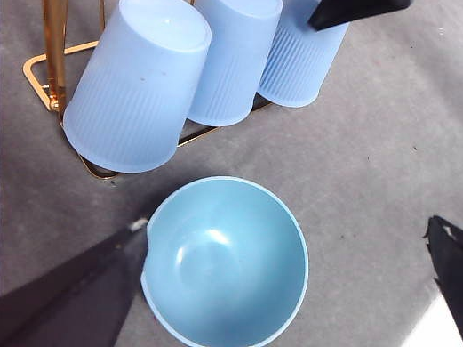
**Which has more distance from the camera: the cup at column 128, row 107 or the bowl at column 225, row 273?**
the bowl

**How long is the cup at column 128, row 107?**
approx. 126 mm

